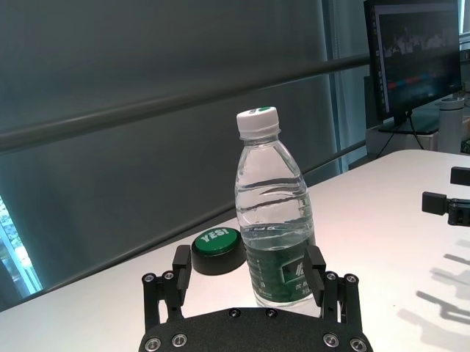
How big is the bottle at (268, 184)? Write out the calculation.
Physical span ≈ 17.0 cm
Edge pixels: (256, 108), (289, 306)
Span in the image = √((289 - 256)² + (306 - 108)²) = 201 px
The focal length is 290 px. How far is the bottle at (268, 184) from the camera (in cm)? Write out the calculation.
Depth = focal length × physical span / span in the image = 290 × 17.0 / 201 = 24.5 cm
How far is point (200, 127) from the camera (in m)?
1.032
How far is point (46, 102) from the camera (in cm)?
77.1
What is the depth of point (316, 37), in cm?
130.0
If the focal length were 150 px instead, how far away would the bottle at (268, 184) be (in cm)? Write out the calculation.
Depth = focal length × physical span / span in the image = 150 × 17.0 / 201 = 12.7 cm
